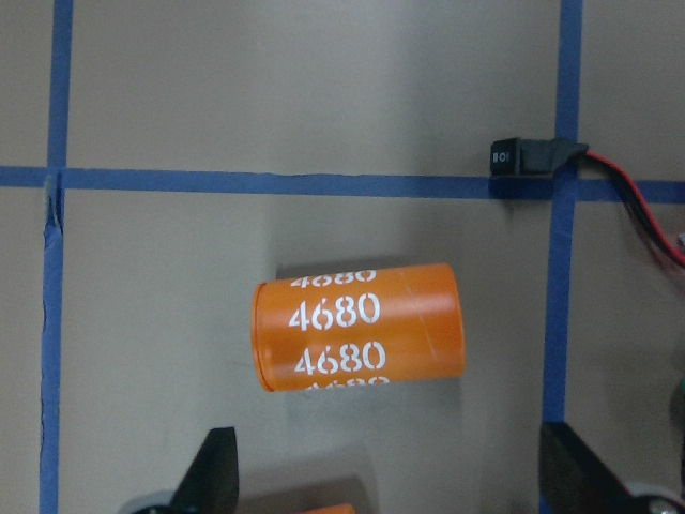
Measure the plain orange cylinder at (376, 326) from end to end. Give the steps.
Physical size ≈ 8.0 cm
Edges: (251, 338), (461, 318)
Apparent size = √((461 − 251)² + (338 − 318)²) = 211 px
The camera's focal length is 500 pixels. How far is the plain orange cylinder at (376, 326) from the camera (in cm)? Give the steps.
Depth = focal length × physical size / apparent size = 500 × 8.0 / 211 = 19.0 cm
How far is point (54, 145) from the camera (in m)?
0.240
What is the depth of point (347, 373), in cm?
19.0
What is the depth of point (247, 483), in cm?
23.7
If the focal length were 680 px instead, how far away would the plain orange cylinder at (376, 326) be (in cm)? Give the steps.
Depth = focal length × physical size / apparent size = 680 × 8.0 / 211 = 25.8 cm
